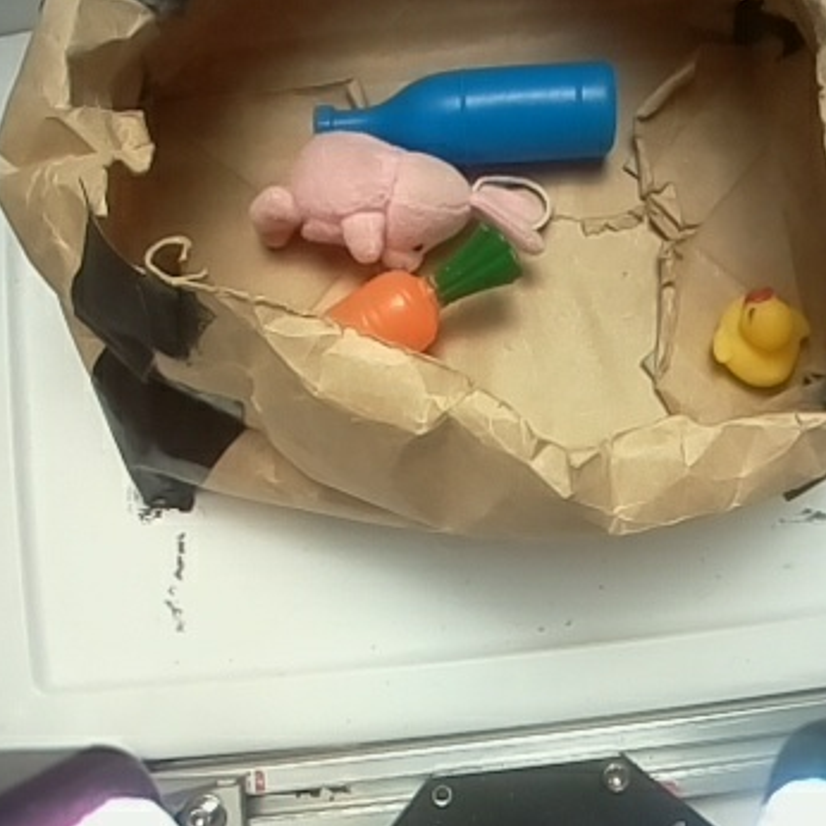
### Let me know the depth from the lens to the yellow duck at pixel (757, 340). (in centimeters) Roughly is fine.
28 cm

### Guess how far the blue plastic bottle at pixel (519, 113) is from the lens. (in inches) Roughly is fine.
11 in

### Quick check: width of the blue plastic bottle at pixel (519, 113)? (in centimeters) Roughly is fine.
3 cm

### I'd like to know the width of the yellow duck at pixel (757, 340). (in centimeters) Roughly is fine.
3 cm

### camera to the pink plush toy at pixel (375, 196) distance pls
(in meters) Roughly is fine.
0.27 m

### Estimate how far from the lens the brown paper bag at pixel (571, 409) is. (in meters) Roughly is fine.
0.30 m

